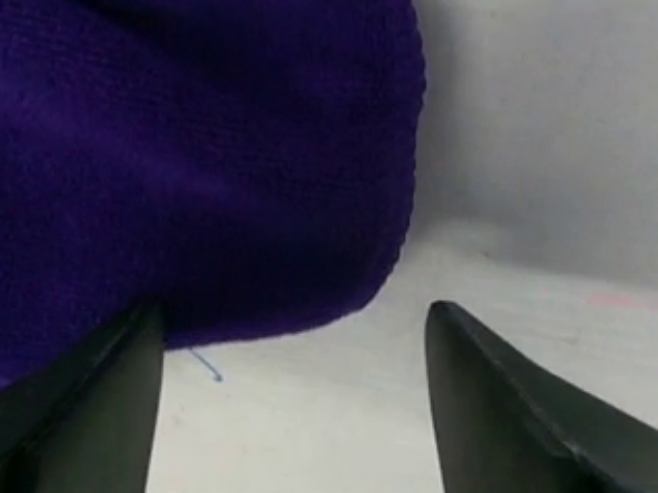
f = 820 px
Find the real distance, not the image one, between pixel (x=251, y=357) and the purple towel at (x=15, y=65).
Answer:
101 mm
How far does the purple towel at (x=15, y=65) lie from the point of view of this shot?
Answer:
124 mm
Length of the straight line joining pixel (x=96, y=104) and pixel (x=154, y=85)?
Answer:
10 mm
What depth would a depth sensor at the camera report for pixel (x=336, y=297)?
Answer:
150 mm
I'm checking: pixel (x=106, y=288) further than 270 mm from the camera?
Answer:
no
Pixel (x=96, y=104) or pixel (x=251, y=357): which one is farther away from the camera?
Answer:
pixel (x=251, y=357)
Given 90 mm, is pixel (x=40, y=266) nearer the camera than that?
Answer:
no
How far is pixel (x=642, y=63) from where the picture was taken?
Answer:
132 mm
